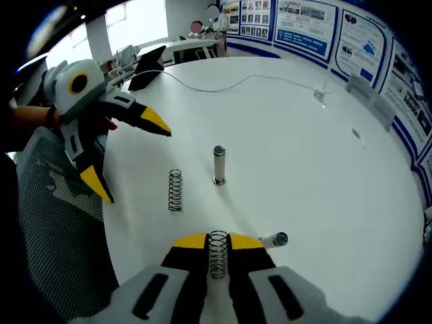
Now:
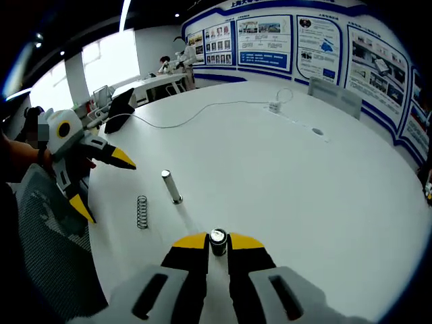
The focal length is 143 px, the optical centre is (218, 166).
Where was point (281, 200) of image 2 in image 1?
[322, 199]
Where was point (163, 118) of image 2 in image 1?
[198, 80]
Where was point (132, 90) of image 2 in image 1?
[163, 47]
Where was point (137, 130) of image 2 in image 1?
[168, 89]
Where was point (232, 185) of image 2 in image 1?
[280, 173]
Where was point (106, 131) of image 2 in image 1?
[130, 89]
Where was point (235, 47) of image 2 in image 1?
[273, 23]
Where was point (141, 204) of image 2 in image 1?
[175, 181]
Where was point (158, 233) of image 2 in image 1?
[193, 218]
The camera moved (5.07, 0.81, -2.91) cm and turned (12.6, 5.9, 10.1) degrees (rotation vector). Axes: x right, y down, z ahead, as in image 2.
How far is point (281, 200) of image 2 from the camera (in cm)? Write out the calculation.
In image 1: (322, 199)
Lens distortion: too large to triangulate
Estimated depth ≈ 19.7 cm
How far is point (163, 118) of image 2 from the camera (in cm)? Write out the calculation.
In image 1: (198, 80)
Lens distortion: too large to triangulate
Estimated depth ≈ 44.2 cm
